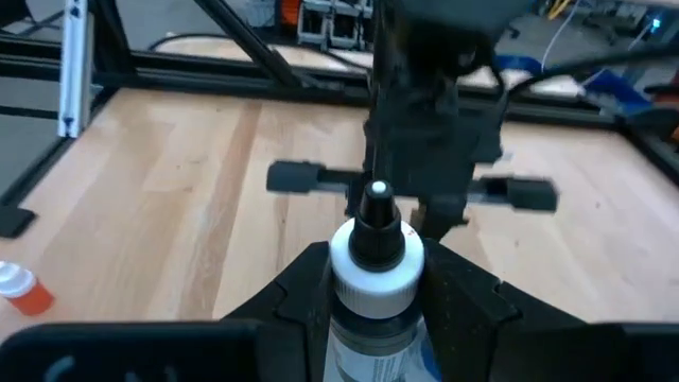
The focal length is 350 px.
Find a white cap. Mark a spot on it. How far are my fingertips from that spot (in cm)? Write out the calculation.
Where the fingertips would meet: pixel (374, 251), depth ≈ 10.9 cm
White cap: pixel (17, 279), depth ≈ 21.4 cm
Forward = object depth − fingertip depth = 21.4 − 10.9 = 10.5 cm
Right of the fingertips ≈ -21.4 cm
Down from the fingertips ≈ 3.6 cm
Total distance = √(forward² + right² + down²) = √(10.5² + (-21.4)² + 3.6²) = 24.1 cm
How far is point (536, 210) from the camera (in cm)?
20.8
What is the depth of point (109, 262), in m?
0.267
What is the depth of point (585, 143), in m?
0.484
